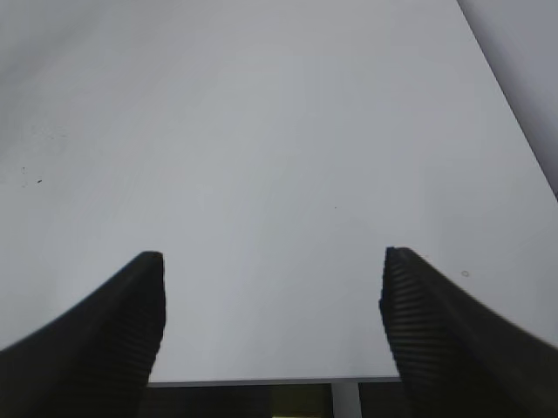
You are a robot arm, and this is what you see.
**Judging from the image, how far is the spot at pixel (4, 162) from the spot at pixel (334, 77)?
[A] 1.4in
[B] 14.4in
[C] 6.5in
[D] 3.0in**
[B]

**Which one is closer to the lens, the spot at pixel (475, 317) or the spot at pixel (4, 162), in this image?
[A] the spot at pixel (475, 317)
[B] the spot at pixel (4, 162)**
[A]

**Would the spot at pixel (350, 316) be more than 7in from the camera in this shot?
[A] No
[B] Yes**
[B]

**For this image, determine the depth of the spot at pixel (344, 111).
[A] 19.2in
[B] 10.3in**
[A]

